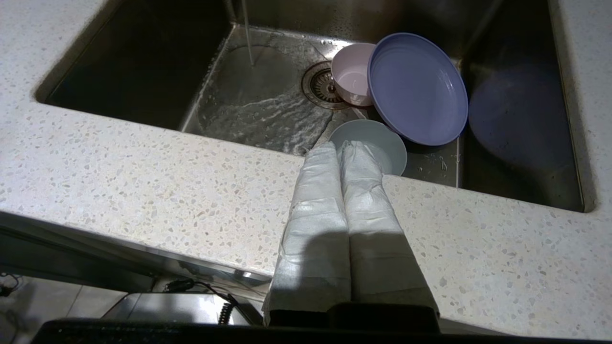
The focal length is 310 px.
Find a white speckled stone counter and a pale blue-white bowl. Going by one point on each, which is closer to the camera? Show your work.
White speckled stone counter: at (143, 190), depth ≈ 24.7 cm
Pale blue-white bowl: at (382, 143), depth ≈ 49.5 cm
Depths: 24.7 < 49.5
Closer: white speckled stone counter
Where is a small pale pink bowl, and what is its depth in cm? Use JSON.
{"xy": [351, 71], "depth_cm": 59.0}
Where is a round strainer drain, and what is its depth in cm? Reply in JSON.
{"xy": [319, 86], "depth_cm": 58.5}
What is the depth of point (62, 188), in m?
0.247
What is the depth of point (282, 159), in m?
0.261
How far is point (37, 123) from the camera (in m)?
0.275
